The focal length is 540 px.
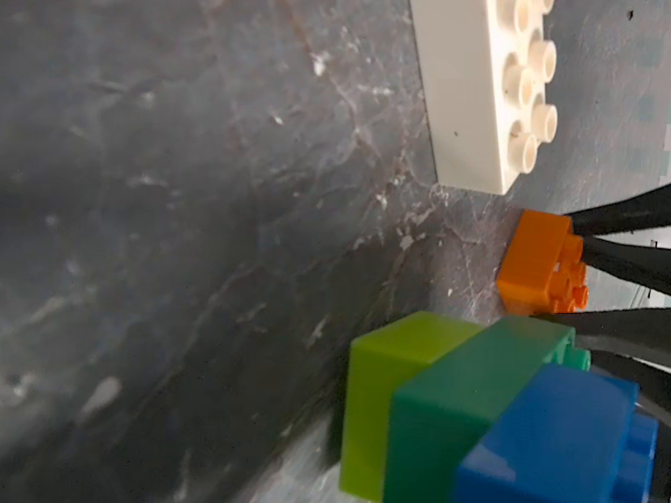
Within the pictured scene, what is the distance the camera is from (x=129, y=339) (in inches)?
3.28

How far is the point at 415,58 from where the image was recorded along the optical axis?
0.405ft

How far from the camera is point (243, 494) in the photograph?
0.348 ft

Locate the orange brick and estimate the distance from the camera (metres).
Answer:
(540, 264), 0.183 metres

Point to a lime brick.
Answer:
(384, 390)

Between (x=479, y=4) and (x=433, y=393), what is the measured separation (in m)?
0.073

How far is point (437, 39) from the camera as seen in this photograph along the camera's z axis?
11.9cm

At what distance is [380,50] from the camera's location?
0.113 meters

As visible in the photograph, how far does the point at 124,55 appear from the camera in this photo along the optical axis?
7.5 cm

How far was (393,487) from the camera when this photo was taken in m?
0.100

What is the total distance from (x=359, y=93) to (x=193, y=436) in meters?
0.063

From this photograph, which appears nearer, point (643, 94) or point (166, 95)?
point (166, 95)

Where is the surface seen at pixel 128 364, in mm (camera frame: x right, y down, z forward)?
(-26, 14, 84)

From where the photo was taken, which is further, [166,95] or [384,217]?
[384,217]

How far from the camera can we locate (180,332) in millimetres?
90

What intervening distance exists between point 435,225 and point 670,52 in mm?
456

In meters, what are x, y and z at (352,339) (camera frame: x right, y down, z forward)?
(0.005, 0.018, 0.124)

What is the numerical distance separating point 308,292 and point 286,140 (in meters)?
0.028

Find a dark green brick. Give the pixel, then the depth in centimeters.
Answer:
[452,432], 9.4 centimeters

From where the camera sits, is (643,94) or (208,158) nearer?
(208,158)
